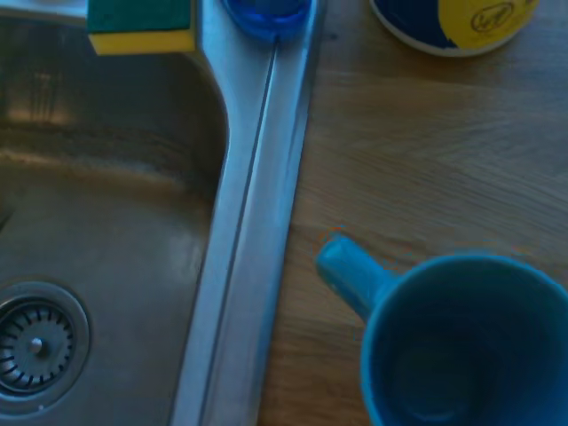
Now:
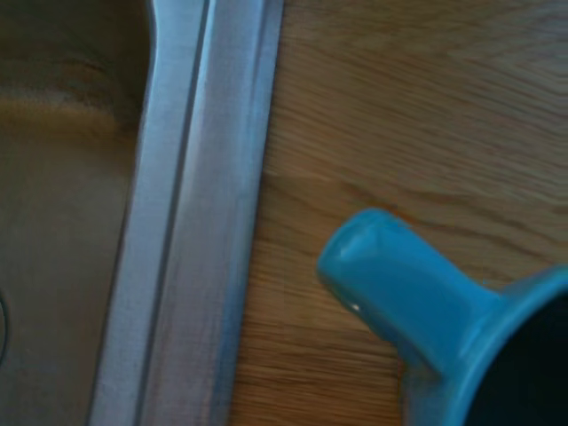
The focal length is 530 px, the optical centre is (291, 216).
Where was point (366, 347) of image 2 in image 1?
[351, 334]
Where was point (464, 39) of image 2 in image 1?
[419, 145]
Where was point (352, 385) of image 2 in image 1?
[342, 357]
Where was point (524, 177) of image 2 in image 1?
[455, 232]
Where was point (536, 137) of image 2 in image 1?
[463, 207]
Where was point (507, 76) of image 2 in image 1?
[446, 168]
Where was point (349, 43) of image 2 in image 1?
[346, 145]
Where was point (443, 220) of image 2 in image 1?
[403, 256]
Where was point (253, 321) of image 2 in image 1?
[281, 314]
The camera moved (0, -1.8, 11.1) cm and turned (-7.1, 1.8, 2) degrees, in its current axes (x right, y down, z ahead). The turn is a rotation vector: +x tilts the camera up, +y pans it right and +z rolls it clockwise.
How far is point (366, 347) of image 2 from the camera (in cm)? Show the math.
Match in image 1: (351, 334)
Lens distortion: small
Without the rotation = (351, 334) rotated by (7.1, -1.8, -2) degrees = (336, 265)
Shift in y = 265 - 347 = -82 px
Pixels from centre = 265 - 216 = 49 px
Depth = (focal length × move down - pixels from centre × move ahead) / shift = (530 × (-1.8) - 49 × 11.1) / (-82) = (-954 - 543.9) / (-82) = -1497.9 / (-82) = 18.3 cm
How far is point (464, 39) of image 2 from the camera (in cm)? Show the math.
Match in image 1: (419, 145)
Lens distortion: small
Without the rotation = (419, 145) rotated by (7.1, -1.8, -2) degrees = (401, 73)
Shift in x = 401 - 464 = -63 px
Pixels from centre = 401 - 291 = 110 px
Depth = (focal length × move right - pixels from centre × move ahead) / shift = (530 × 0 - 110 × 11.1) / (-63) = (0 - 1221) / (-63) = -1221 / (-63) = 19.4 cm
